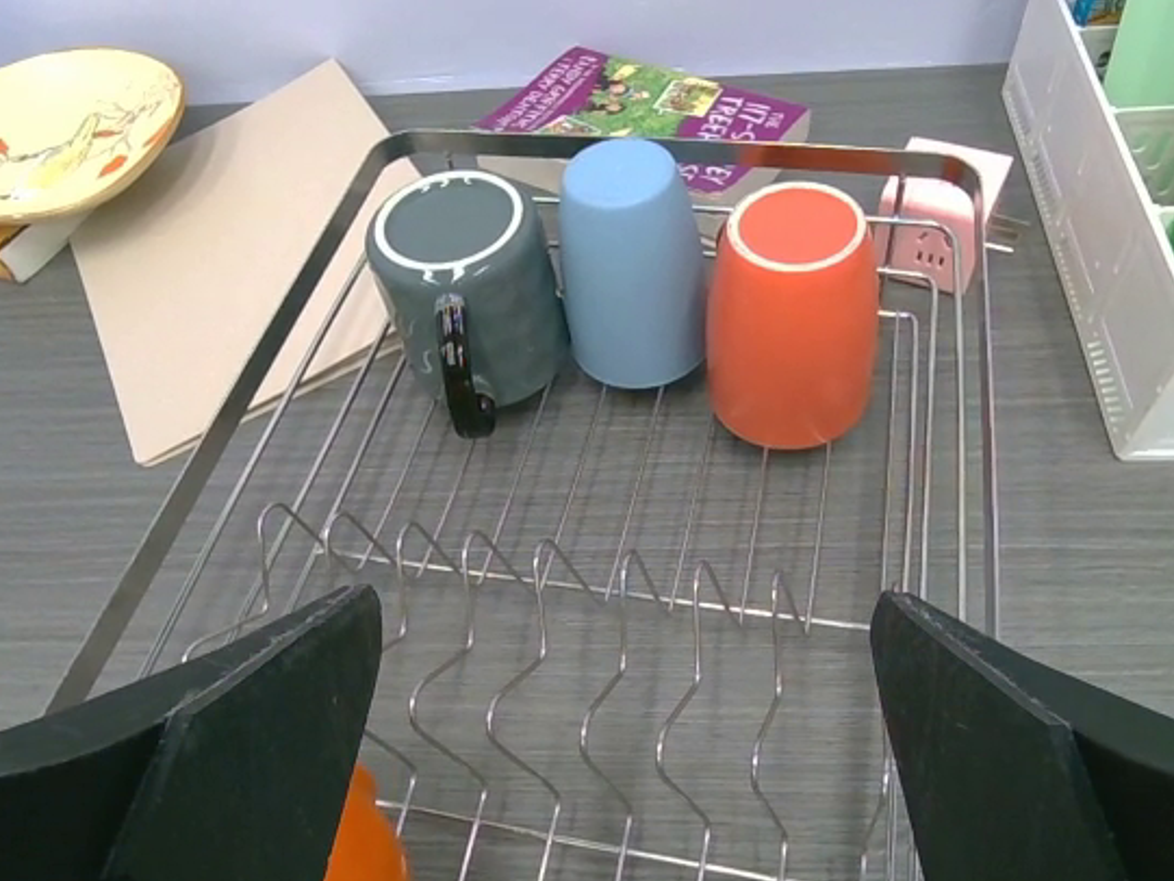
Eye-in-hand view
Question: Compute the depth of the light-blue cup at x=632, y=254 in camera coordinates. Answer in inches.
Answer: 15.2 inches

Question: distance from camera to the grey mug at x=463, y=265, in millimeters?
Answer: 381 millimeters

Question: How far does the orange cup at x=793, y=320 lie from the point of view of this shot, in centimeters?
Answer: 35.6 centimeters

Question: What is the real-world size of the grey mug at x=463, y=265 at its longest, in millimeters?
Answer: 118 millimeters

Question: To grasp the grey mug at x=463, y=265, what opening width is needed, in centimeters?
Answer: 8.1 centimeters

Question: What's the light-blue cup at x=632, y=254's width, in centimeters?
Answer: 6.6 centimeters

